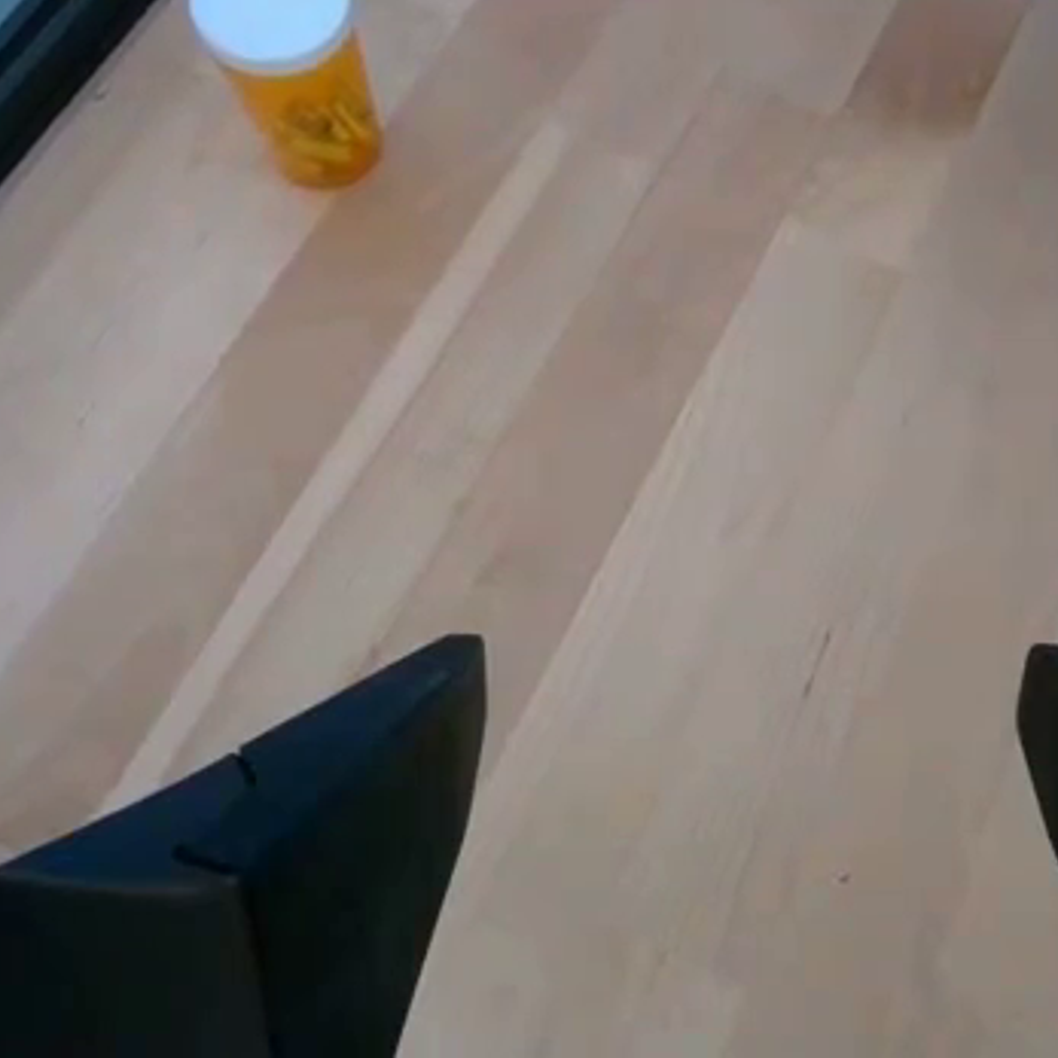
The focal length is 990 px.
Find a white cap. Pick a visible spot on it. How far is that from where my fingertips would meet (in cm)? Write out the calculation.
Where the fingertips would meet: at (758, 690), depth ≈ 11.0 cm
White cap: at (288, 35), depth ≈ 28.3 cm
Forward = object depth - fingertip depth = 28.3 - 11.0 = 17.3 cm
Right of the fingertips ≈ -12.0 cm
Down from the fingertips ≈ -15.9 cm
Straight-line distance = √(forward² + right² + down²) = √(17.3² + (-12.0)² + (-15.9)²) = 26.4 cm
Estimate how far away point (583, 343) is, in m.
0.334
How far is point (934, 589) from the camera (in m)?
0.318
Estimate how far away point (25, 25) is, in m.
0.334
